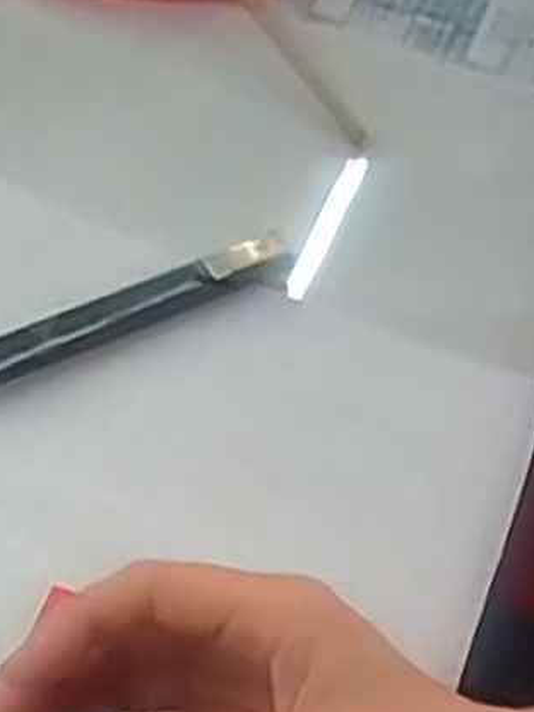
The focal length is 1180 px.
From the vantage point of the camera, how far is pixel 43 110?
480 mm

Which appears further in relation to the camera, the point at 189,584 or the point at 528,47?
the point at 528,47

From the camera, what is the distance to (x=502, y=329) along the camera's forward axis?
16.96 inches

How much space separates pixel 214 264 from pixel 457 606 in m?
0.146

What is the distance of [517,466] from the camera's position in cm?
38.8

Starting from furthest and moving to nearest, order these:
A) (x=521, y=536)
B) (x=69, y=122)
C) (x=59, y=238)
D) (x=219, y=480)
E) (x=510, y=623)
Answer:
(x=521, y=536) > (x=510, y=623) > (x=69, y=122) > (x=59, y=238) > (x=219, y=480)

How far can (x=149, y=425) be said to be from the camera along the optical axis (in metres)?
0.384

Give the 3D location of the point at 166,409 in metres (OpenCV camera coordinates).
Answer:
(-0.033, 0.018, 0.387)

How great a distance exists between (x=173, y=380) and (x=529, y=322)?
134 millimetres

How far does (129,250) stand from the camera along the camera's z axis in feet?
1.429

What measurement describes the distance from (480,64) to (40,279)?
219mm

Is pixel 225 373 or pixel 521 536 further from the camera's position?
pixel 521 536

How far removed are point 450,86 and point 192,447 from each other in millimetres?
211

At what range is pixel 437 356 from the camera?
0.419 metres

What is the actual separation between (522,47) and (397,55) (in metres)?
0.058

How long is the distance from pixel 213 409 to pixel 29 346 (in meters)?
0.065

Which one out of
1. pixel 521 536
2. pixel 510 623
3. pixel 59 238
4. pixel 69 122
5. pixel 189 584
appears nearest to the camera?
pixel 189 584

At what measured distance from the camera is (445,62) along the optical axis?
50.9 centimetres

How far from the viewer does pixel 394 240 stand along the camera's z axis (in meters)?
0.450

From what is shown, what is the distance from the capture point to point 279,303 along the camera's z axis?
42.0 centimetres

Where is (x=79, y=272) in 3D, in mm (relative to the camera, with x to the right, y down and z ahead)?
(-68, -30, 422)

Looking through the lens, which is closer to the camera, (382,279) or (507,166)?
(382,279)

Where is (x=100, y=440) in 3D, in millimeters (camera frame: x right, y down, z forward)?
(-54, 27, 379)
